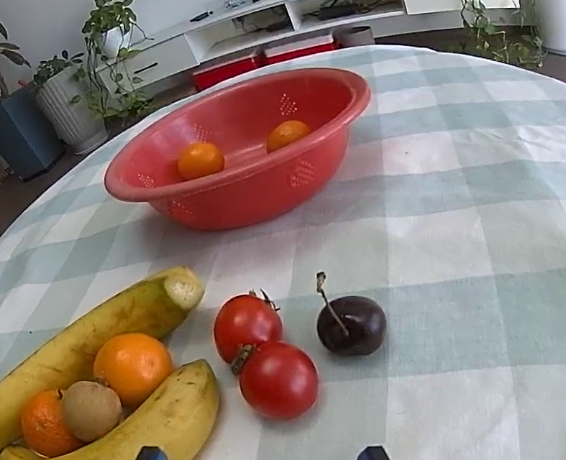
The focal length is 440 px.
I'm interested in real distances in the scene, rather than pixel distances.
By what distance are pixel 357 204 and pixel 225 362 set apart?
131 millimetres

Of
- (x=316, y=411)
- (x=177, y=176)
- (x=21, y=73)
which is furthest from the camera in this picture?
(x=21, y=73)

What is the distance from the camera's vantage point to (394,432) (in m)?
0.149

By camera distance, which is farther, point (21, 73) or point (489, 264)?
point (21, 73)

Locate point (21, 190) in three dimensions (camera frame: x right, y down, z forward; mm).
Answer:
(-1550, -327, 2340)

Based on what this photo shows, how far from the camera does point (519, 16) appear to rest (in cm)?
165.6

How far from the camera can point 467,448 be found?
0.134m

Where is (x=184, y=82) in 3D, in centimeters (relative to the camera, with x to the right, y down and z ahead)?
(-49.8, -80.6, 221.9)

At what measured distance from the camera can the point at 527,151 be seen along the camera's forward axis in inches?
10.65

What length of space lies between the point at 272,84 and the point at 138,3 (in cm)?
214.9

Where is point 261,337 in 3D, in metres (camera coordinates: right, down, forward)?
(-0.009, 0.046, 0.184)

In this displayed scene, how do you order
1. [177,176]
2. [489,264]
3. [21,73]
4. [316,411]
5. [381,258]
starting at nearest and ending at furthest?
1. [316,411]
2. [489,264]
3. [381,258]
4. [177,176]
5. [21,73]

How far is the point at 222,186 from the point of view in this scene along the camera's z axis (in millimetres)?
229

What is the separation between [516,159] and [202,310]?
0.225 m

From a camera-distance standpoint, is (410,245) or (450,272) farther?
(410,245)

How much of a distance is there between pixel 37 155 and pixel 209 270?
8.084ft

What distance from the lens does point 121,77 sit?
2.011 m

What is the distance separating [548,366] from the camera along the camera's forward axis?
0.488 feet

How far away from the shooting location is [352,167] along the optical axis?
309 mm

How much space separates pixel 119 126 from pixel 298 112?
2086 mm

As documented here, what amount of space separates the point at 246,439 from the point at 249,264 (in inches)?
4.39

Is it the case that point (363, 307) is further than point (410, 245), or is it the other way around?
point (410, 245)

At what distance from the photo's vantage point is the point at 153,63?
199.0 cm
